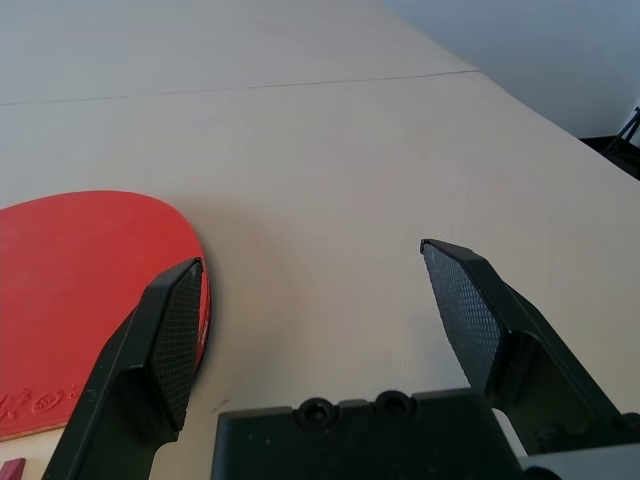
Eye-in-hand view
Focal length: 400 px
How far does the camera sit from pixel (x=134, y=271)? 19.6 centimetres
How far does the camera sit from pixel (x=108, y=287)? 18.9 centimetres
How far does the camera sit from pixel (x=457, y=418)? 6.1 centimetres
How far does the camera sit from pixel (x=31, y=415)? 14.7 centimetres
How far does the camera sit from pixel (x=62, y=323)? 17.5 centimetres
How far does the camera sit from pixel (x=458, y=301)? 10.9 centimetres
